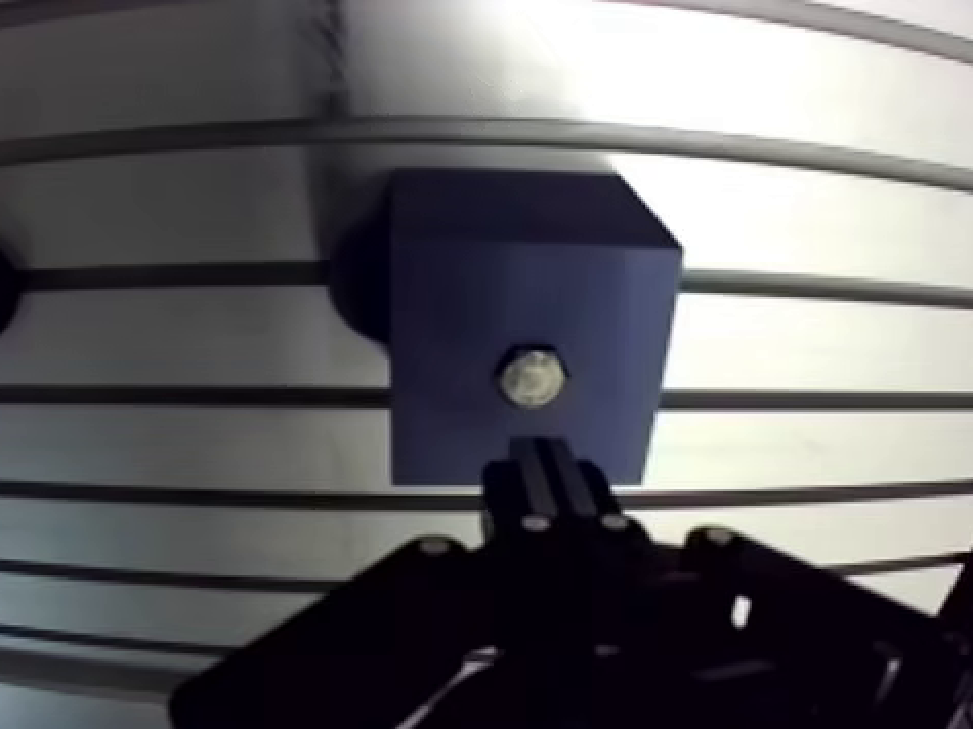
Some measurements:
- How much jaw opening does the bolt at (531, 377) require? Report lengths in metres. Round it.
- approx. 0.02 m
